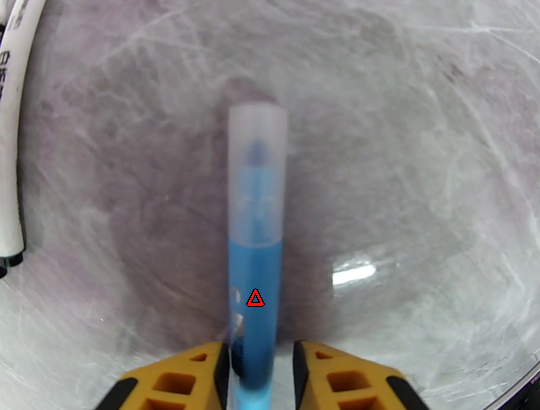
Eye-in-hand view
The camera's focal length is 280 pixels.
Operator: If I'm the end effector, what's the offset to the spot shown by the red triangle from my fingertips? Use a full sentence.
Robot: Along the gripper's own axes, the spot shown by the red triangle is offset from the fingertips by 0.005 meters to the left, 0.030 meters up and 0.003 meters back.
